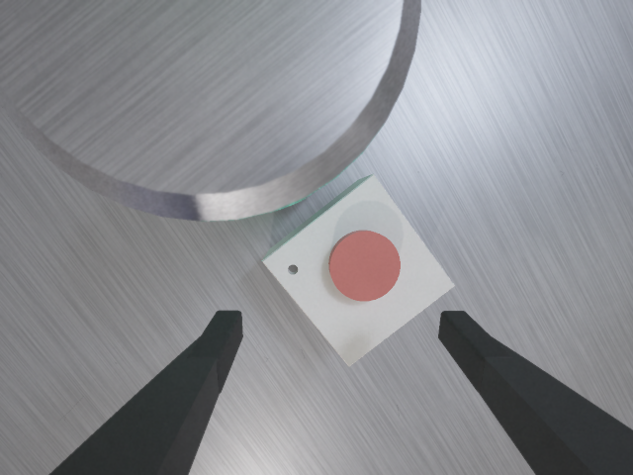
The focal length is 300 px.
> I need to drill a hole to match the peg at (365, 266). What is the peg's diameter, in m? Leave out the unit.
0.03
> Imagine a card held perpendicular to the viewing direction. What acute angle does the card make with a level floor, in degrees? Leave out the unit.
7
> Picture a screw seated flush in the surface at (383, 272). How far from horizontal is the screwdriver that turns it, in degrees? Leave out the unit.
90
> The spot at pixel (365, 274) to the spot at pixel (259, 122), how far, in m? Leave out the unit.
0.10
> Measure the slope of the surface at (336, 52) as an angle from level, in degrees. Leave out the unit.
0
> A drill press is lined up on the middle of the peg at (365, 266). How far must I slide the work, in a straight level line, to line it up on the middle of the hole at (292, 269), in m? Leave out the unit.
0.03
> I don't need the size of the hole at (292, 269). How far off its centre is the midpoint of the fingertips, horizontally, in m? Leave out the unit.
0.02
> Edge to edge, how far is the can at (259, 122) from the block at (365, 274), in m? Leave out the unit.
0.01
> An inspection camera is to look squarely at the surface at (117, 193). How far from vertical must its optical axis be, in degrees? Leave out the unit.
45
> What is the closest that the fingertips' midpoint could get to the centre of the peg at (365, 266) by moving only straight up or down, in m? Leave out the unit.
0.02
